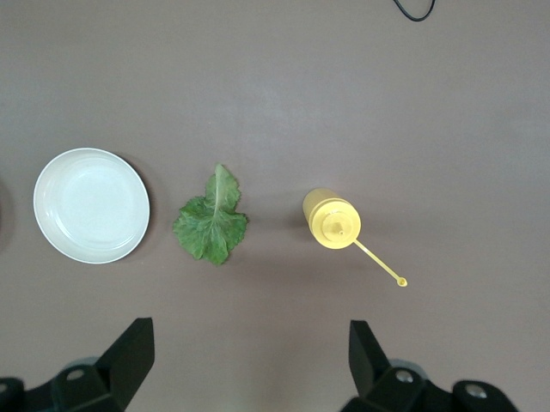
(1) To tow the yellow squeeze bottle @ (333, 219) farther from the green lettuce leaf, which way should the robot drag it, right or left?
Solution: right
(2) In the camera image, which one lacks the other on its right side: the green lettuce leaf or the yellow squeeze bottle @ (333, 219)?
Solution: the yellow squeeze bottle
